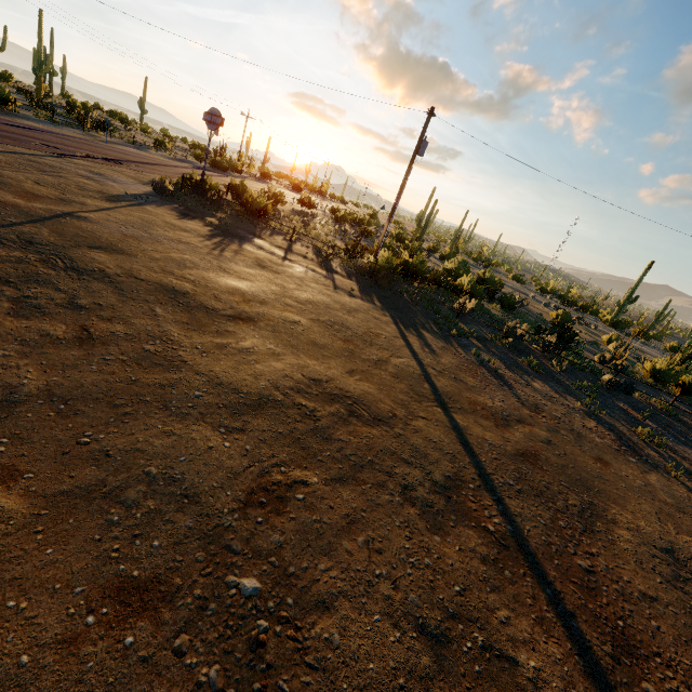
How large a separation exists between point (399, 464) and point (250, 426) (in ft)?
8.13

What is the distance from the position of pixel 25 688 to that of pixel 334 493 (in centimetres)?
310

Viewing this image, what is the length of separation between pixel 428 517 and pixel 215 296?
22.8ft

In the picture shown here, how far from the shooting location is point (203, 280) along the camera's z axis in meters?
9.34

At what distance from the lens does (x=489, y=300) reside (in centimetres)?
2761

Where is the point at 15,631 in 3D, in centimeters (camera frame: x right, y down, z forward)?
(-239, 207, 251)

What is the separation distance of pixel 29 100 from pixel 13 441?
44.3 m

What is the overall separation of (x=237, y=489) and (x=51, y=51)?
3761 inches

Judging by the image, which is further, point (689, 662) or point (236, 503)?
point (689, 662)

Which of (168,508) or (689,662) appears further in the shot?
(689,662)

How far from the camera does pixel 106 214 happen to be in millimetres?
11227

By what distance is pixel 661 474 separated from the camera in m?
9.45

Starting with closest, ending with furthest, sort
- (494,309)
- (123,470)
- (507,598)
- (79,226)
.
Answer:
(123,470) → (507,598) → (79,226) → (494,309)

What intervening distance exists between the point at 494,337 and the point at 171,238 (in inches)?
546

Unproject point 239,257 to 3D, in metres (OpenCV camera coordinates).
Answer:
(-3.86, -3.19, 12.54)

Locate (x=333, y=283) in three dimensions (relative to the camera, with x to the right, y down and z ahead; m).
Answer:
(-0.52, -2.62, 14.55)

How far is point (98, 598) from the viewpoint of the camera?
2.84 metres

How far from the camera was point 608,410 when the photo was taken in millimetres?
12992

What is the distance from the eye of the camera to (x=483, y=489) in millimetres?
5926

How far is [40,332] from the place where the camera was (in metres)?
5.34

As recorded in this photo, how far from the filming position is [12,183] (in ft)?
35.0

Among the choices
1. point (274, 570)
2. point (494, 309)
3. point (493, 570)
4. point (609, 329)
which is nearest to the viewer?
point (274, 570)

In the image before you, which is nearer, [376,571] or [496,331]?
[376,571]
